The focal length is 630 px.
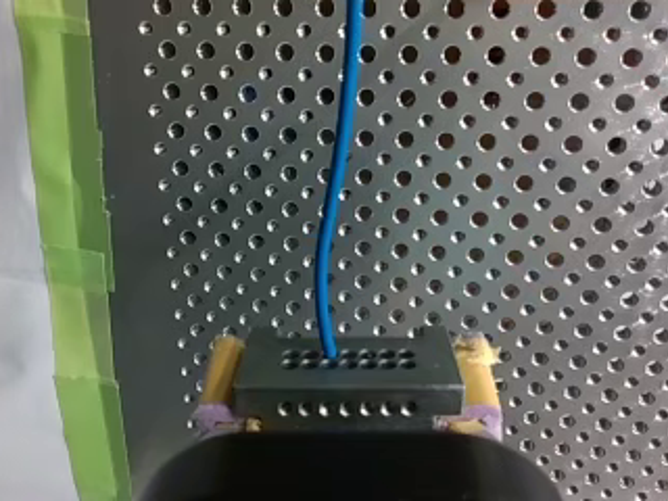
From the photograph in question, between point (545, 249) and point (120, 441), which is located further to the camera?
point (120, 441)

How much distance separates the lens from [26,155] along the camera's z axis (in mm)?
340

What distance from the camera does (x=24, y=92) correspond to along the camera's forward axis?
1.069 feet

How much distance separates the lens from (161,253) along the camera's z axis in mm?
361

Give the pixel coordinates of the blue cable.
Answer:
(337, 188)

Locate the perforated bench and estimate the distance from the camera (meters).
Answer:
(577, 209), 0.310 meters

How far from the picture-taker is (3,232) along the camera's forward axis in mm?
359

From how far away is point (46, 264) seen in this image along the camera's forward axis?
0.362m

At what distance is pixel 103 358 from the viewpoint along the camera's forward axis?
396 mm

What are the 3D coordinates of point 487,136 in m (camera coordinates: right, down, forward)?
(0.074, -0.055, 0.304)

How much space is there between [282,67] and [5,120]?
15.2 centimetres

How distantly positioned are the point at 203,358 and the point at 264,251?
88 mm

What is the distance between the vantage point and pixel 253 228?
34.6 centimetres

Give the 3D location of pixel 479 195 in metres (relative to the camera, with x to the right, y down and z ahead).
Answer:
(0.073, -0.028, 0.316)

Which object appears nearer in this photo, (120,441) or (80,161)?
(80,161)

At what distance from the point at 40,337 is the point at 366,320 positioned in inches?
7.90

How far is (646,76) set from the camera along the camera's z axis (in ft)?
0.901

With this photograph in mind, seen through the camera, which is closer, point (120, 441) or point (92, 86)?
point (92, 86)

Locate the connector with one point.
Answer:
(347, 391)

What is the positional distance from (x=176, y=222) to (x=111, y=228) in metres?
0.039
